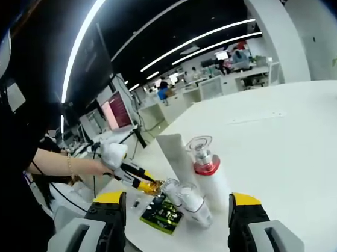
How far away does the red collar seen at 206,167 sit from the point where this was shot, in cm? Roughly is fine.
The depth is 17 centimetres.

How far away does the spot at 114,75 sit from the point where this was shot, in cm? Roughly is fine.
The depth is 54 centimetres.

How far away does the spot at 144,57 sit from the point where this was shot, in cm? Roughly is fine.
The depth is 442 centimetres.

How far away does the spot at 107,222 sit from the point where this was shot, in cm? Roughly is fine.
The depth is 6 centimetres.

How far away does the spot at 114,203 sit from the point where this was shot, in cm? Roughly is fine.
The depth is 8 centimetres.

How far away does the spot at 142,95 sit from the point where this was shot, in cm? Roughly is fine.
The depth is 535 centimetres.

